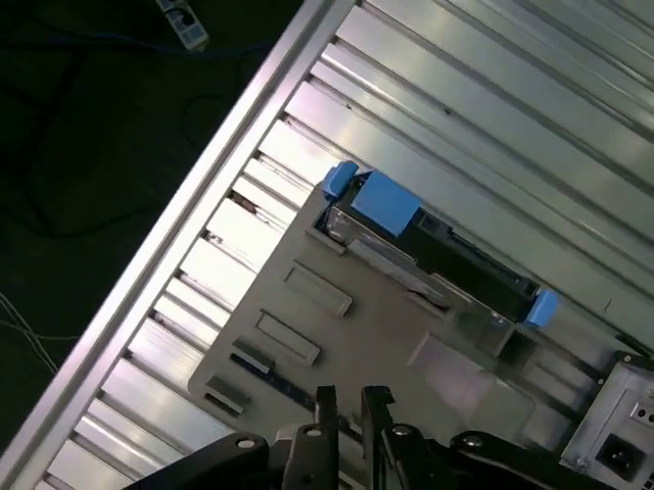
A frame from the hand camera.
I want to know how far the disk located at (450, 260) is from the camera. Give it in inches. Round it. About 7 inches.
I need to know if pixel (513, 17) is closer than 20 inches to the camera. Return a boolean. True
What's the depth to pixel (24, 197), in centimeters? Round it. About 115 centimeters.
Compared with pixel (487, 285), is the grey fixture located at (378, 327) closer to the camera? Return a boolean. False
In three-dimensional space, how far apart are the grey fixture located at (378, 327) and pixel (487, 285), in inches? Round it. About 6 inches.
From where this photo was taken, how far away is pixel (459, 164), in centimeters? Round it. About 34 centimeters.
